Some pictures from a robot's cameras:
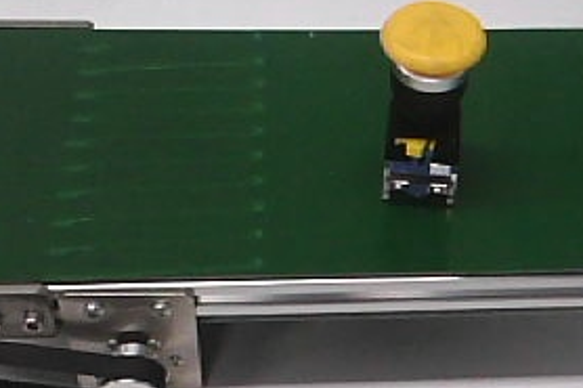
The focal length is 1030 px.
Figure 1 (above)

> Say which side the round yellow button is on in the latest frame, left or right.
right
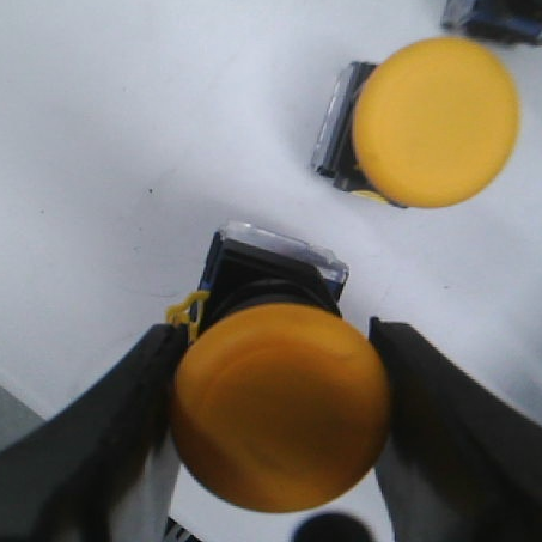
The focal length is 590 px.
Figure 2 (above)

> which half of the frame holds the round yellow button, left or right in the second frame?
right
